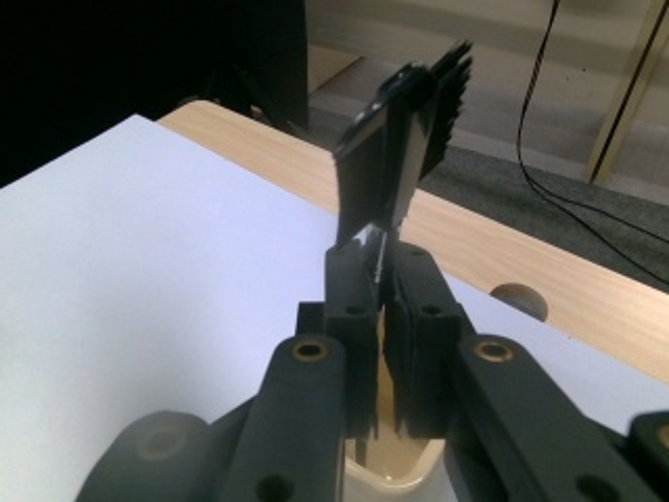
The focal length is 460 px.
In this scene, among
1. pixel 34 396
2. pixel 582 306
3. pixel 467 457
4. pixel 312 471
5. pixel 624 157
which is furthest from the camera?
pixel 624 157

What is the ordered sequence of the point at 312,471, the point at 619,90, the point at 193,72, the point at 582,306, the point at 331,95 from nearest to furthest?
the point at 312,471, the point at 582,306, the point at 193,72, the point at 619,90, the point at 331,95

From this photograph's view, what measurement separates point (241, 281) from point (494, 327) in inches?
8.49

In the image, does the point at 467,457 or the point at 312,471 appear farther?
the point at 467,457

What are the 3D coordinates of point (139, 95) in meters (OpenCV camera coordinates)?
(-0.439, -0.350, 1.011)

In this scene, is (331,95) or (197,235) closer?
(197,235)

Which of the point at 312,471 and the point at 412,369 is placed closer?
the point at 312,471

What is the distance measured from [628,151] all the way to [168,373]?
62.72 inches

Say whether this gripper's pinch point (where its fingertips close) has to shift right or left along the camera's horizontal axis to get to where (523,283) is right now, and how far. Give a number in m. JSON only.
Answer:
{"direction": "right", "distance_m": 0.160}

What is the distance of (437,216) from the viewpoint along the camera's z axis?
0.470m

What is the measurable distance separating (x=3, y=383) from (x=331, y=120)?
162.3 cm

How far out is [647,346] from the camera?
35.2 cm

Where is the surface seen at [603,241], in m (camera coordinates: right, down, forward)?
(0.768, -0.027, 1.292)

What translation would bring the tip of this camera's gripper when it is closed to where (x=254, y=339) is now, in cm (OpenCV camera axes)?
(-7.3, 6.3, 24.9)

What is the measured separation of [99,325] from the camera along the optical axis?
38.4 cm

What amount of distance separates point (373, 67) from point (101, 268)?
6.204 ft

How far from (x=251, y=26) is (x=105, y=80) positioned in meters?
0.427

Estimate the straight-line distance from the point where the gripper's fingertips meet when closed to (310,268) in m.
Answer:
0.297

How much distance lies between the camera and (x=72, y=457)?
309mm

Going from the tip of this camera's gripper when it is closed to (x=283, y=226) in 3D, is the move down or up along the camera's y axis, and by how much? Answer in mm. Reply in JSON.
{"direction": "up", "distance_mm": 32}

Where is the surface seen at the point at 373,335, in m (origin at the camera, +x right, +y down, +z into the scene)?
(0.007, 0.015, 0.080)

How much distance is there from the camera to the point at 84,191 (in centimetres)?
51.4

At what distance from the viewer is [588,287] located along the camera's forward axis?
1.296 ft

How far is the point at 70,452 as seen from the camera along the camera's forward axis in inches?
12.24

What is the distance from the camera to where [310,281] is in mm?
397

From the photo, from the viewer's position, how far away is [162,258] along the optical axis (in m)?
0.432

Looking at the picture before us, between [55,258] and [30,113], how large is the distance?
1.884ft
